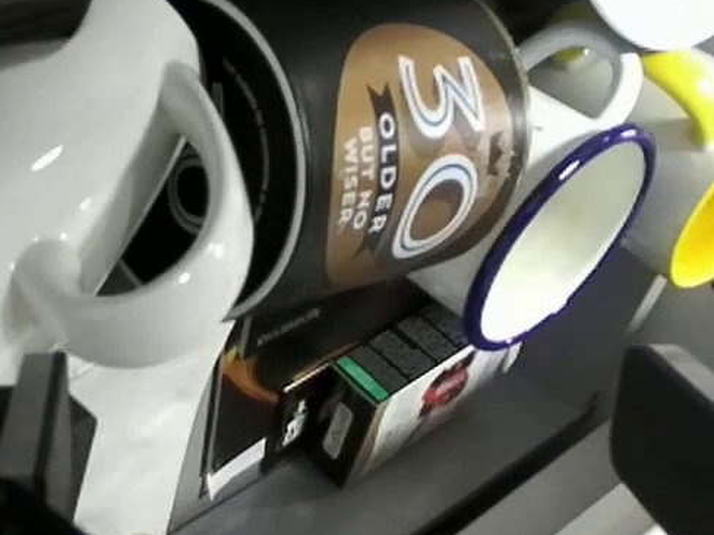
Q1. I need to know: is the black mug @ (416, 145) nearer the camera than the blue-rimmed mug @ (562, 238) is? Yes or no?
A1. yes

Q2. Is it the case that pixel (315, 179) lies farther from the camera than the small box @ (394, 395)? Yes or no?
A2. no

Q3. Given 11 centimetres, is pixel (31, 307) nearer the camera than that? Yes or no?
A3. no

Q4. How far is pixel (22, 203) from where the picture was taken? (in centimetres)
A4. about 17.9 centimetres

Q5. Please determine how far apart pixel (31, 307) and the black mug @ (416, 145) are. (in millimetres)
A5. about 108 millimetres

